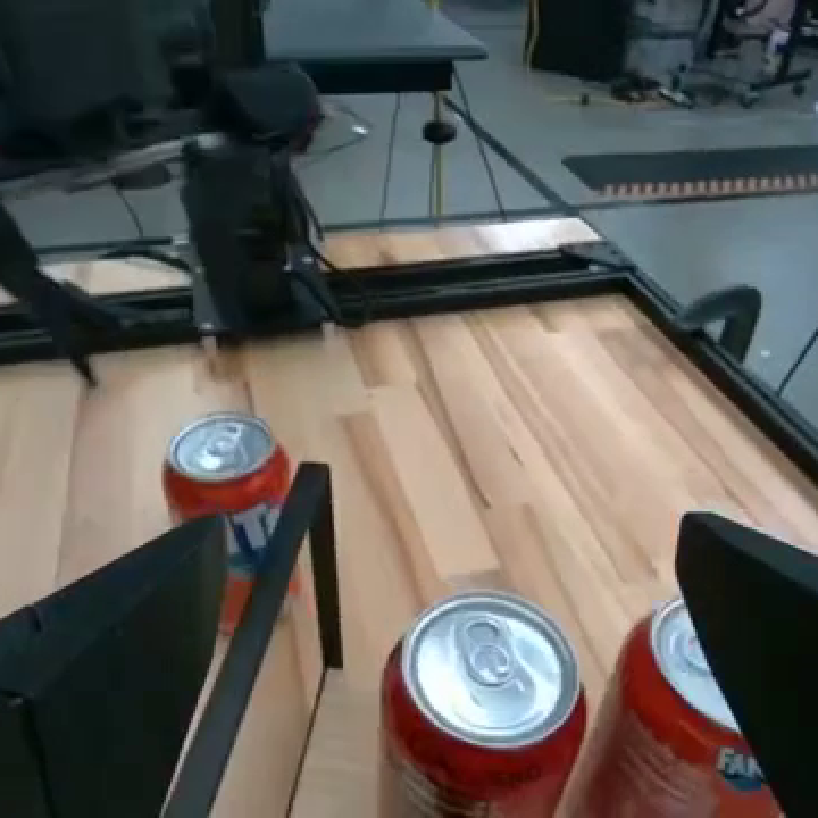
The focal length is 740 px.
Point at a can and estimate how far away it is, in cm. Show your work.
Position in the image: (480, 673)
Edge pixels: (382, 704), (582, 704)
Size in pixels = 582 - 382 = 200 px
True size ≈ 6.0 cm
Distance = focal length * true size / size in pixels = 740 * 6.0 / 200 = 22.2 cm
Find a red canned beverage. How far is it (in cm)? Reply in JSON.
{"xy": [673, 769], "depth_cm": 22.4}
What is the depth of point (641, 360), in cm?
65.9
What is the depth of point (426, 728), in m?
0.212
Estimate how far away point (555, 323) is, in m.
0.705
